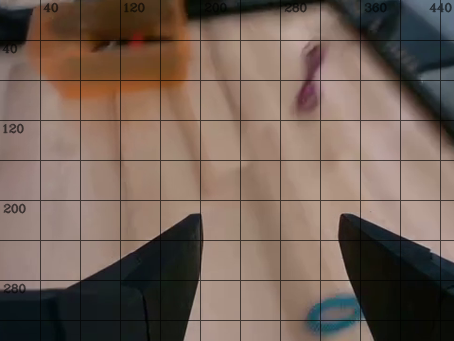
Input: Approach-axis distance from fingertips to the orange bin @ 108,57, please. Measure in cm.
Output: 28.0 cm.
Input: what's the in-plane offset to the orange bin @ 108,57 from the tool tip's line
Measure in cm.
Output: Left: 16.9 cm and up: 5.7 cm.
